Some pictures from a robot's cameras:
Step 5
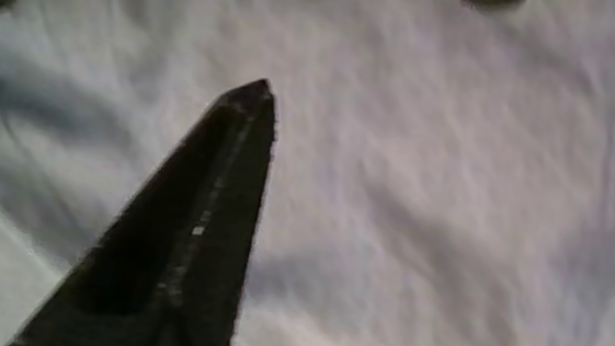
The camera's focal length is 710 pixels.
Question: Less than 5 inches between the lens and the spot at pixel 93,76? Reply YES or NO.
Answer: NO

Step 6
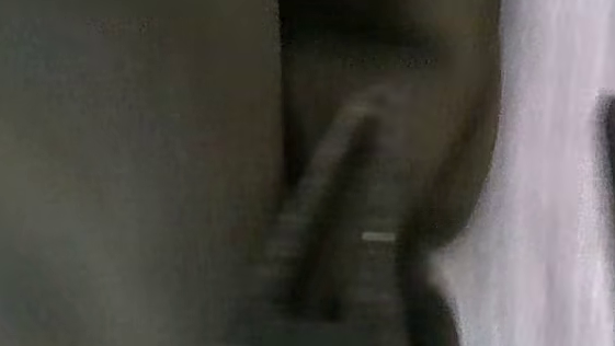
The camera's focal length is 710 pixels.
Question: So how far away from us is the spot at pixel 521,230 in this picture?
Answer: Roughly 7.3 inches.

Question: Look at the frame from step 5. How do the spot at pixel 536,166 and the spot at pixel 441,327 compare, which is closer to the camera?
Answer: Closer: the spot at pixel 536,166

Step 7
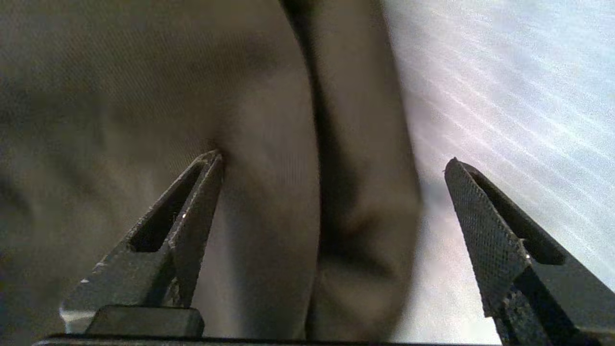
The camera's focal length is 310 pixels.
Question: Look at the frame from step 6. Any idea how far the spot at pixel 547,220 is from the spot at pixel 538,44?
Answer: Around 1.9 inches, point to point.

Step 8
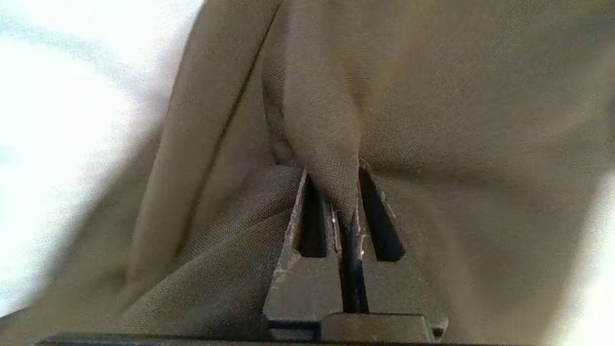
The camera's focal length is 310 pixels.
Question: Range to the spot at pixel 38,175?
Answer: Maybe 6.4 inches.

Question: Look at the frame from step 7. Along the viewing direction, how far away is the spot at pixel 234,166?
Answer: The camera is 3.9 inches from the spot at pixel 234,166.

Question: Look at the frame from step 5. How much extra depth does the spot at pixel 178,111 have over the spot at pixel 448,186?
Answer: The spot at pixel 178,111 sits 1.4 inches further back.

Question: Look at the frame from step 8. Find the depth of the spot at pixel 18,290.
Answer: Approximately 6.5 inches.

